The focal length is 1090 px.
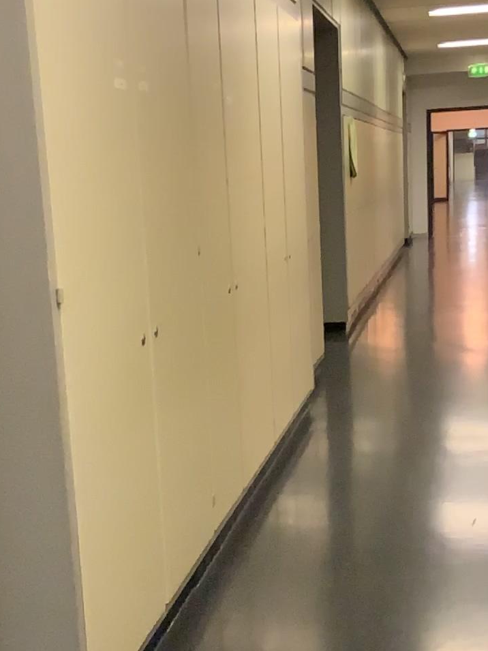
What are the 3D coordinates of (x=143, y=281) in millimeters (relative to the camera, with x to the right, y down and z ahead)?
(-279, -119, 3030)

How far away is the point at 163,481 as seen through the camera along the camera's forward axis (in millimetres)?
3201

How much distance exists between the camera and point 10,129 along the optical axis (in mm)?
2350

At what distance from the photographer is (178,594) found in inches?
139

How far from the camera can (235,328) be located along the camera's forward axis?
428 centimetres

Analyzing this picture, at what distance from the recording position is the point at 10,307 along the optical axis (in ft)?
7.89

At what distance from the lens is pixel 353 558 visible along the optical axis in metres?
3.84

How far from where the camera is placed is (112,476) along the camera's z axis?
9.01 feet

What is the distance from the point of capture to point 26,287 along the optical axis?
2391mm

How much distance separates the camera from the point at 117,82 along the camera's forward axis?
2.84 m
